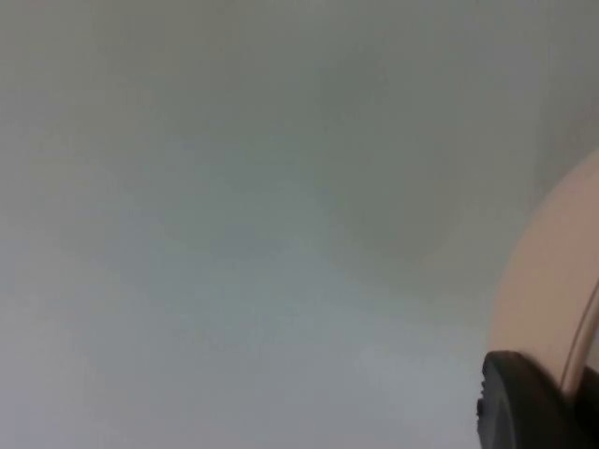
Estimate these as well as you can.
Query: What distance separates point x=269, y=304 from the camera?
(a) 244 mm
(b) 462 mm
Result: (a) 244 mm
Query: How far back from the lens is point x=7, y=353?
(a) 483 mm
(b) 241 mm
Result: (b) 241 mm
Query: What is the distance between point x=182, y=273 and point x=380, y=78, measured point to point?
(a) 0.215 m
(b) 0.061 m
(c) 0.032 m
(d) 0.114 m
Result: (d) 0.114 m
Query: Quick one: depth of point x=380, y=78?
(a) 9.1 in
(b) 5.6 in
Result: (a) 9.1 in
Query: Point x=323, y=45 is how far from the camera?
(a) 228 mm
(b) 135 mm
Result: (a) 228 mm
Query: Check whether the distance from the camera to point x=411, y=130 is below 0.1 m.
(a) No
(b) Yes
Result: (a) No
